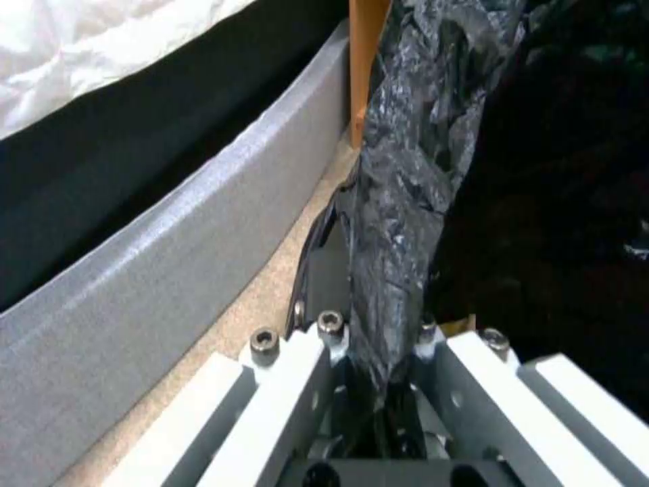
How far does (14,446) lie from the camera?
0.373 metres

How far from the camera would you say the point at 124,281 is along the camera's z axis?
41.1cm

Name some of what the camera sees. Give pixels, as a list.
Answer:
- black bag (405, 190)

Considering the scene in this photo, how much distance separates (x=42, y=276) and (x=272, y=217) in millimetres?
339

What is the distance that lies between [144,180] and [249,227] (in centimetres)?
17.2

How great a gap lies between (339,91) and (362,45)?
0.092 meters

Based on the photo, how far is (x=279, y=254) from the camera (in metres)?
0.646

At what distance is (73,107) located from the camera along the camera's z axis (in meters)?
0.349

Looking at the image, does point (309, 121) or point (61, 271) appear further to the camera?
point (309, 121)

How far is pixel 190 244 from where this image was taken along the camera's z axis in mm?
472

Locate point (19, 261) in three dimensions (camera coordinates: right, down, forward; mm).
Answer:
(-333, 16, 355)

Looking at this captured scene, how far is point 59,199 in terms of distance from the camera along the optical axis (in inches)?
14.45

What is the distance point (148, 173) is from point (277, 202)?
231 mm

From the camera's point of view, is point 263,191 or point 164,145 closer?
point 164,145

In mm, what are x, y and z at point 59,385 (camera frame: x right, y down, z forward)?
(-318, 130, 390)

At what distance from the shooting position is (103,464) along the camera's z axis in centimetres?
43.9

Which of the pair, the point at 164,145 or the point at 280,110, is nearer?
the point at 164,145

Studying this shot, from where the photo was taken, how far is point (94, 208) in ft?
1.319
